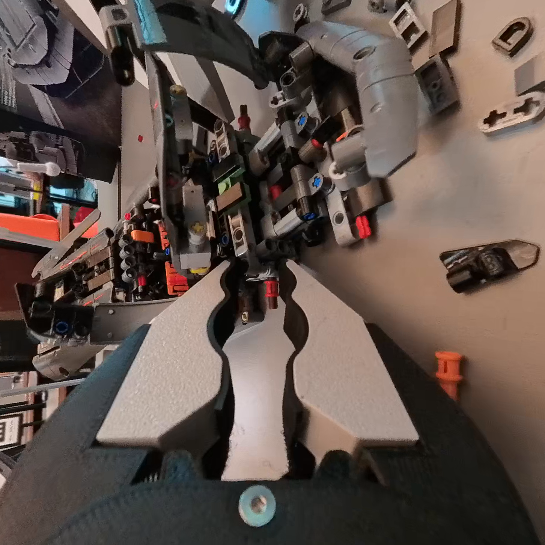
(1) please estimate depth for the spot at (338,375)
Use cm. No need to be exact. Don't use digits.
Solution: Eight centimetres
(2) Compared to the spot at (335,395), how much farther from the lens is the spot at (484,268), in cm? No need to be exact. Don't use digits.
Solution: Two centimetres
(3) Depth reading at the spot at (456,234), in cm? No need to be exact. Don't use digits.
Solution: Eleven centimetres
(4) If you measured from the camera, would the spot at (148,318) or the spot at (76,484) be closer?
Solution: The spot at (76,484)
